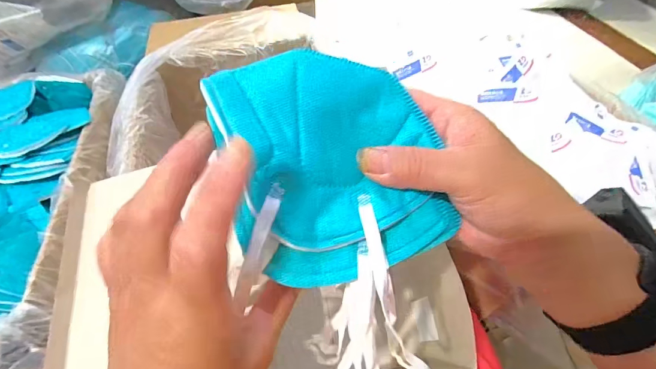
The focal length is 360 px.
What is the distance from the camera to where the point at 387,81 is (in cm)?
20.7

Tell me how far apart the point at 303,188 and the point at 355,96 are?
0.197ft

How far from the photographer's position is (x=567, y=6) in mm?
2260

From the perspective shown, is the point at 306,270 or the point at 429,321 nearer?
the point at 306,270

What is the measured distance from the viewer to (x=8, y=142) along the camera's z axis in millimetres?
682

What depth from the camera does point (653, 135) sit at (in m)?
0.672

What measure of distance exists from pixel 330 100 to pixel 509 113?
52.6cm

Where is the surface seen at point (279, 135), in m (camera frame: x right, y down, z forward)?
(-0.024, -0.024, 0.175)

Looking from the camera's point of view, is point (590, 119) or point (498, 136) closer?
point (498, 136)

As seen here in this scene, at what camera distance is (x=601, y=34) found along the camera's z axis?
203.0 centimetres

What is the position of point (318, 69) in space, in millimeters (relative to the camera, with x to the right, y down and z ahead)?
(-5, -61, 190)

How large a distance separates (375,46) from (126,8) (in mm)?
858

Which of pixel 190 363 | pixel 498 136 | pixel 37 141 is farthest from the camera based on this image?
pixel 37 141

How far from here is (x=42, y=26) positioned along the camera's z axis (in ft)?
3.174

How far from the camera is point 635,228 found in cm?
23.5

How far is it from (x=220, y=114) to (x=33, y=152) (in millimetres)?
710

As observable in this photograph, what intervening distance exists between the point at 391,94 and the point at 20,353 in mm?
544

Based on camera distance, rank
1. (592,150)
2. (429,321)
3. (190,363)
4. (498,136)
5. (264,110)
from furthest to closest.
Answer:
1. (592,150)
2. (429,321)
3. (498,136)
4. (264,110)
5. (190,363)

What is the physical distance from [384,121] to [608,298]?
0.162 m

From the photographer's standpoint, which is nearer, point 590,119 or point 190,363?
point 190,363

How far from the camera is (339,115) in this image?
194 millimetres

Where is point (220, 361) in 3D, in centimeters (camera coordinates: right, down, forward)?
(-4.8, 7.9, 16.3)

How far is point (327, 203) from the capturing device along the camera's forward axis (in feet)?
0.620
